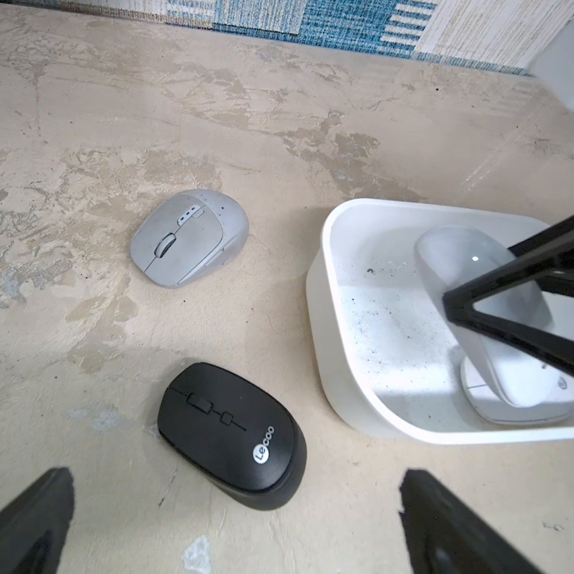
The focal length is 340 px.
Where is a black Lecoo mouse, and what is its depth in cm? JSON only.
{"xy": [229, 435], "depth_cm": 19.7}
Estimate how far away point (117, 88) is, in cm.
35.7
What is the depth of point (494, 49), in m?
0.569
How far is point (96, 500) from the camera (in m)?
0.192
